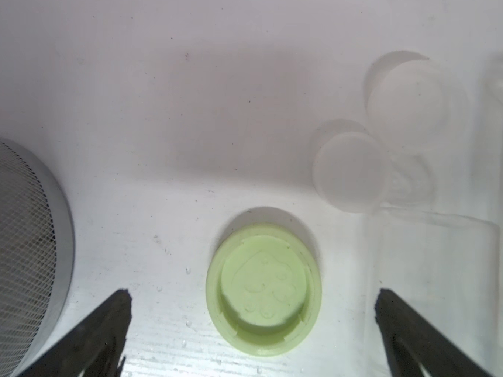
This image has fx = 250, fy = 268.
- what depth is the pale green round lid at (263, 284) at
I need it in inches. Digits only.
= 7.0
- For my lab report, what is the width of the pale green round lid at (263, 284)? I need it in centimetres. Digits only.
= 7.9
